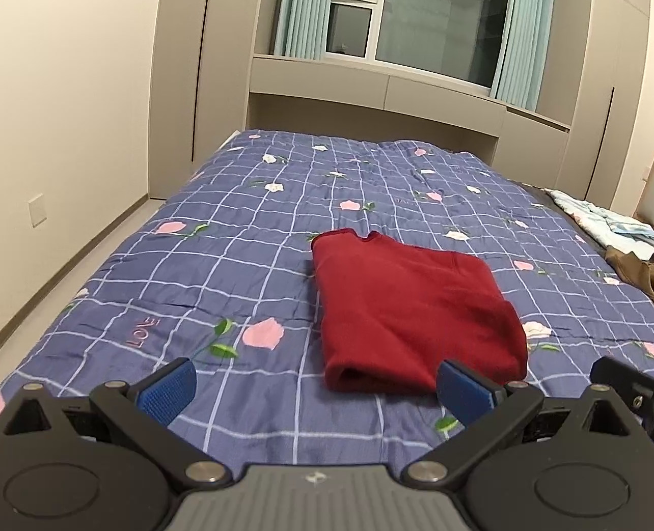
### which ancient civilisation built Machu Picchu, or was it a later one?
Machu Picchu was built by the Inca in the 15th century, so it isn't truly ancient.

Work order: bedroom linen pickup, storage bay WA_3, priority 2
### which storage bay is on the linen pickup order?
The storage bay is WA_3.

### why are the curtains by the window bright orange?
They aren't orange, they're a pale blue-green.

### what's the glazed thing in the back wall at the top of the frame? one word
Window

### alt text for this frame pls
A robot gripper faces a bed with a blue checked floral cover and a folded red cloth on top.

### Assess if the point at (x=300, y=168) is at a larger distance from the camera than the point at (x=490, y=132). Return a boolean.
False

### Need depth of the point at (x=172, y=46) from the camera. Answer in centimeters. Number only.
157.6

### Is the red garment at (x=408, y=310) further back in the scene than the blue checked quilt at (x=237, y=274)? Return a boolean.
False

